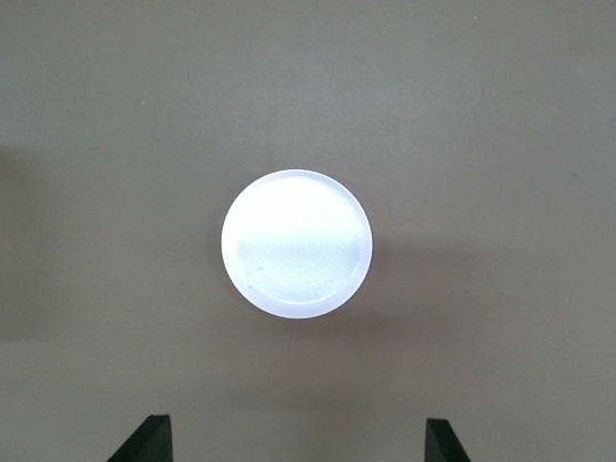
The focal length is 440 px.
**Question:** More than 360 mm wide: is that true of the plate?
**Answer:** no

